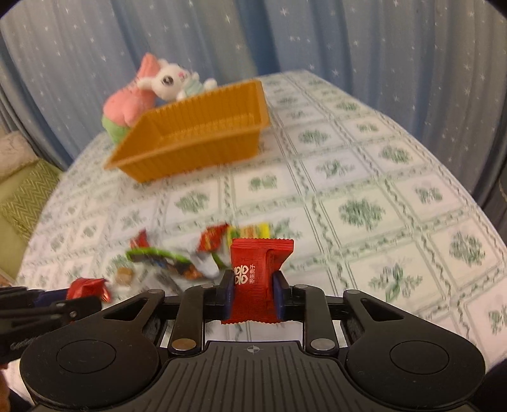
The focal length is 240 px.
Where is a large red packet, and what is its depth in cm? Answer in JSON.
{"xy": [254, 258], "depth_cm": 12.9}
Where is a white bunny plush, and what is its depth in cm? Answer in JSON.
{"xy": [173, 83], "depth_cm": 47.7}
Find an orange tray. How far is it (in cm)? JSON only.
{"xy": [212, 127], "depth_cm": 44.5}
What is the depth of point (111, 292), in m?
0.24
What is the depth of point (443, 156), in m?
0.85
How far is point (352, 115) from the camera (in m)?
0.38
